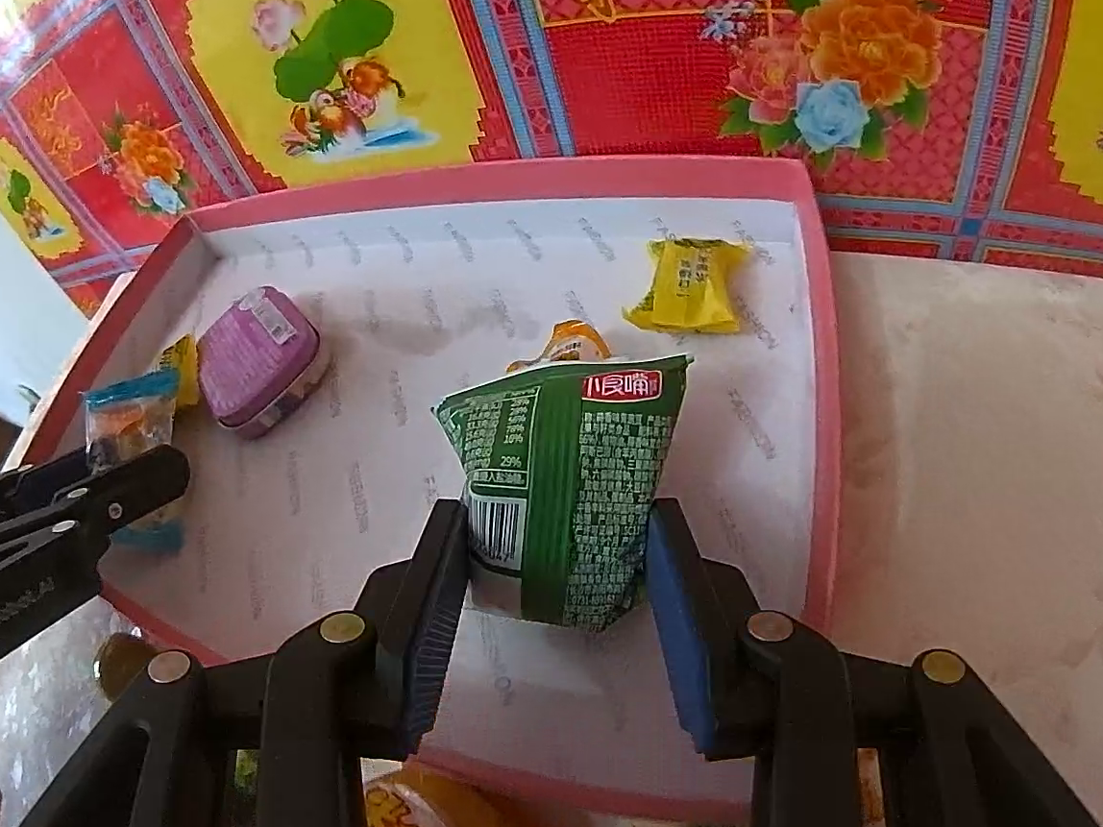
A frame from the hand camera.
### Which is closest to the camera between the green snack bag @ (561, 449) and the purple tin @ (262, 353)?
the green snack bag

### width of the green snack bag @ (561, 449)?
3.8 centimetres

